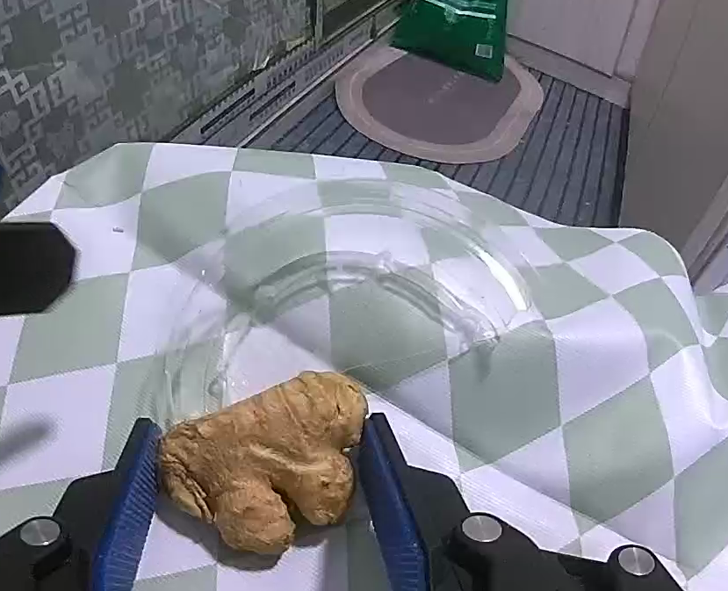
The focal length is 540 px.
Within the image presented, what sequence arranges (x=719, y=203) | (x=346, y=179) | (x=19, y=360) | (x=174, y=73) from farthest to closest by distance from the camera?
(x=174, y=73)
(x=719, y=203)
(x=346, y=179)
(x=19, y=360)

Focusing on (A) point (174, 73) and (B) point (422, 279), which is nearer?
(B) point (422, 279)

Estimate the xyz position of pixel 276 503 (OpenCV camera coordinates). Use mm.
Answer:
(-17, 43, 104)

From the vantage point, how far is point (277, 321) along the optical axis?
5.65 inches

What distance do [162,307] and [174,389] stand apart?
26 mm

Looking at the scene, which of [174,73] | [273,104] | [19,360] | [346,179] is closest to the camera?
[19,360]

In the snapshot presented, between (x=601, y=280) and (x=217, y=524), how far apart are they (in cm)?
13.7

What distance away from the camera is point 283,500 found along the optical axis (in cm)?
10.9

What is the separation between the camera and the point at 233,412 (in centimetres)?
11.1

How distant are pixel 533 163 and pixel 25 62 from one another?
84.2 centimetres

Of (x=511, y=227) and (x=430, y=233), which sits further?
(x=511, y=227)

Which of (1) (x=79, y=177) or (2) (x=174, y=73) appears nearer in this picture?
(1) (x=79, y=177)

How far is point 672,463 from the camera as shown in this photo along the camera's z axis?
0.121 metres

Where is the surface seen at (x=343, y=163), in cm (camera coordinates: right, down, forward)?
(-0.7, -5.2, 21.0)

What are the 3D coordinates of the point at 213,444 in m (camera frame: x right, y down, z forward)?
(-0.031, 0.032, 0.107)

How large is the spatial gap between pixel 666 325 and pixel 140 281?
15.9 cm

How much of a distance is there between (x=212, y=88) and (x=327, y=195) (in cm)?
63.2

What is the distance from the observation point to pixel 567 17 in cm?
107.4

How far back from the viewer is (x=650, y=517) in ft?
0.388

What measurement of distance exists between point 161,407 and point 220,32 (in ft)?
2.245

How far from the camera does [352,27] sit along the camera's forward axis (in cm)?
102.5

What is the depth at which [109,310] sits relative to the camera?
5.47 inches

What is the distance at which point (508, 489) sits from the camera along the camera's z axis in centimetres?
12.6
